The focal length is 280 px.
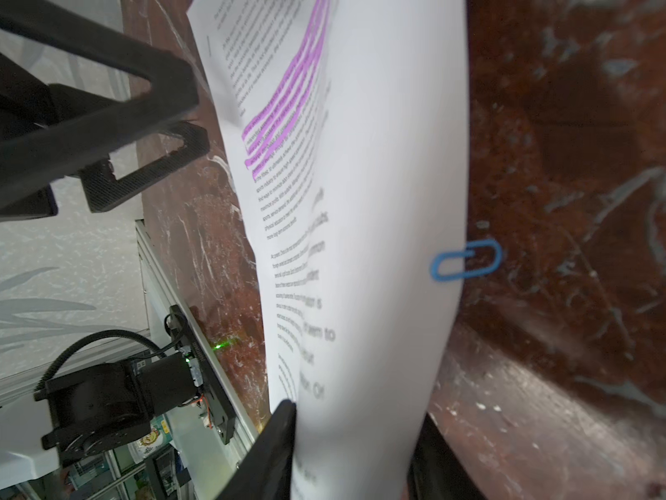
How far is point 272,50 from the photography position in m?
0.16

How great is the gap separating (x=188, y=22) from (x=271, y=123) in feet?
0.46

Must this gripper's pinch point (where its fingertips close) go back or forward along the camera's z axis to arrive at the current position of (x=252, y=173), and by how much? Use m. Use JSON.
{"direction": "forward", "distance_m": 0.109}

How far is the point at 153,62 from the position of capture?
0.10m

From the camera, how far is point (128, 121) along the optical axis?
101 mm

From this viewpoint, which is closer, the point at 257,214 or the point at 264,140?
the point at 264,140

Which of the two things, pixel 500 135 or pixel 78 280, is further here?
pixel 78 280

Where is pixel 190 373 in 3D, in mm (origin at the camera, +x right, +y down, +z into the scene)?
(-193, 157, 392)

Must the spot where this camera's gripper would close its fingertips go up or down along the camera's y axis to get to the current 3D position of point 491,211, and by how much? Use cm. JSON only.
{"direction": "up", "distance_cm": 6.4}

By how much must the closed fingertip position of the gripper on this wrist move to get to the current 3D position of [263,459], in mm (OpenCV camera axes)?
(-22, -4, -26)

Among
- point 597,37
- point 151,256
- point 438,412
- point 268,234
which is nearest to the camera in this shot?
point 597,37

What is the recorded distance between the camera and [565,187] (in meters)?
0.08

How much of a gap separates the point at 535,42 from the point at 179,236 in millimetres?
392

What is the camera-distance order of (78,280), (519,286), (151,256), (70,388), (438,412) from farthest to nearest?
(78,280) > (151,256) > (70,388) > (438,412) > (519,286)

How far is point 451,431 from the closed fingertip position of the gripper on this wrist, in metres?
0.06

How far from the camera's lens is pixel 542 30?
3.02 inches

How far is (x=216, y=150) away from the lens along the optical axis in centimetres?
24.2

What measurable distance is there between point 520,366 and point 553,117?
0.08 metres

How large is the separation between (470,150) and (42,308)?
2.488 feet

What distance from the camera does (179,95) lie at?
0.353ft

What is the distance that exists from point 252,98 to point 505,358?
0.19m

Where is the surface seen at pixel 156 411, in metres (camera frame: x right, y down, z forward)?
(-0.219, 0.188, 0.363)

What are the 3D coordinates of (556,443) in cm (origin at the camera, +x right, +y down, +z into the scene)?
(7.8, 6.3, 9.3)

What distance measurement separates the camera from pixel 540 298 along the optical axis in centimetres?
8.9

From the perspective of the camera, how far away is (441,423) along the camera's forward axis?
0.13m

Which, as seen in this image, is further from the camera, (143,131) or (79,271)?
(79,271)

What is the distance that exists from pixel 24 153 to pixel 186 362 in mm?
370
